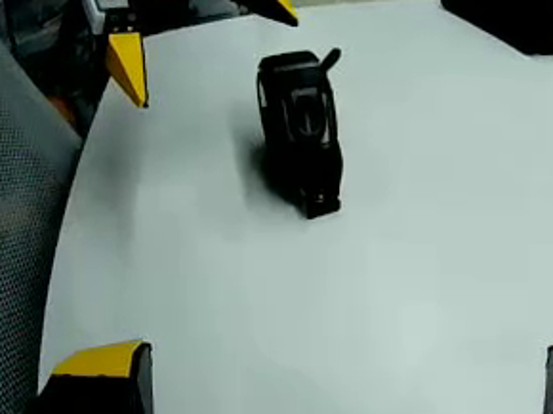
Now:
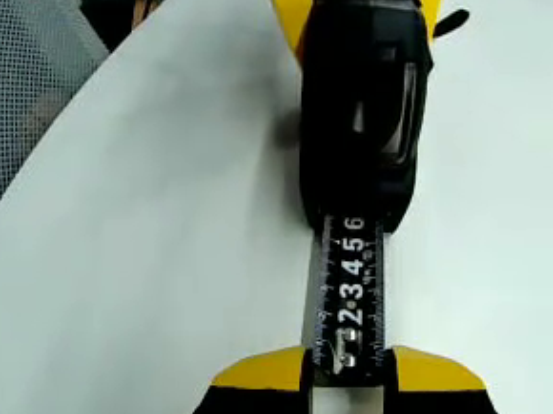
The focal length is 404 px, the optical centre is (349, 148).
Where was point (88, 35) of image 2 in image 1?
[65, 127]
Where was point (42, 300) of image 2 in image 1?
[130, 303]
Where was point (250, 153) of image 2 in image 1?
[231, 175]
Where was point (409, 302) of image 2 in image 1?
[360, 222]
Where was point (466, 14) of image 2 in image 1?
[338, 51]
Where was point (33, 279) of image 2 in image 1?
[115, 294]
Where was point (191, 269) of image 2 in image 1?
[228, 246]
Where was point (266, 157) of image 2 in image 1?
[242, 174]
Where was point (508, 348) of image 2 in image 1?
[425, 230]
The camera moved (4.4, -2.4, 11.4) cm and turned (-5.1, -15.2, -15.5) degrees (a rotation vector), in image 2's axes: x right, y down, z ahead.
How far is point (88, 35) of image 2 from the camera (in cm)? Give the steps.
In image 1: (65, 127)
Lens distortion: too large to triangulate
Depth ≈ 27.6 cm
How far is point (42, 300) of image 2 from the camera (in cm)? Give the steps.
In image 1: (130, 303)
Lens distortion: too large to triangulate
Depth ≈ 13.1 cm
